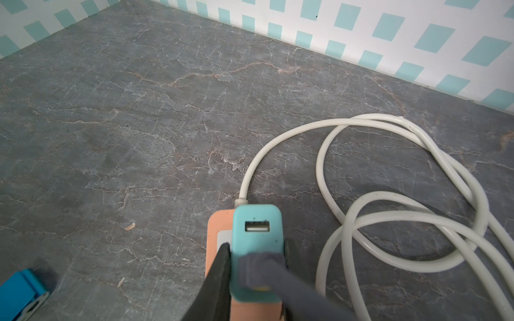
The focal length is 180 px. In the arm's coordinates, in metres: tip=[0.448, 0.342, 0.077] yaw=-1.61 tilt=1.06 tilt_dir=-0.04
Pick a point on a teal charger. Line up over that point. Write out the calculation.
Teal charger: pixel (254, 237)
Where the gripper would land: (254, 258)
Gap right in the image ≈ 0.000 m
Gap up in the image ≈ 0.005 m
Image right, in the arm's axes = (cos(yaw), sin(yaw)) = (cos(-1.61), sin(-1.61)) = (-0.039, -0.999)
Image up, in the arm's axes = (-sin(yaw), cos(yaw)) = (0.999, -0.039)
Move = gap right · image right + gap up · image up = 0.000 · (-0.039, -0.999) + 0.005 · (0.999, -0.039) = (0.005, 0.000) m
Goal = tip + move = (0.448, 0.342) + (0.005, 0.000) = (0.453, 0.342) m
Distance to move = √(0.005² + 0.000²) = 0.005 m
Lined up already (within 0.02 m)? 0.005 < 0.02, so yes
